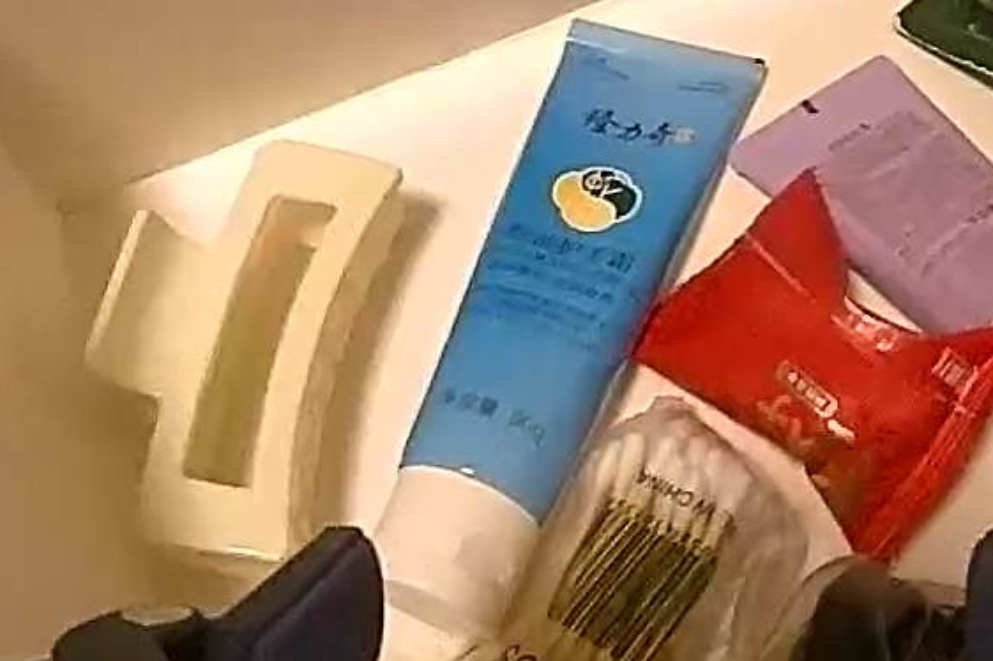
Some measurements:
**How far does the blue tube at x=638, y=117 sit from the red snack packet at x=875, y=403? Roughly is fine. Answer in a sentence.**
The distance of the red snack packet at x=875, y=403 from the blue tube at x=638, y=117 is about 9 cm.

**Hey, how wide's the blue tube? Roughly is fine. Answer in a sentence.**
A grasp on the blue tube requires a jaw opening of about 3 cm.

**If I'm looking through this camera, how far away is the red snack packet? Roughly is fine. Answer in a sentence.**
The red snack packet is at a depth of 23 cm.

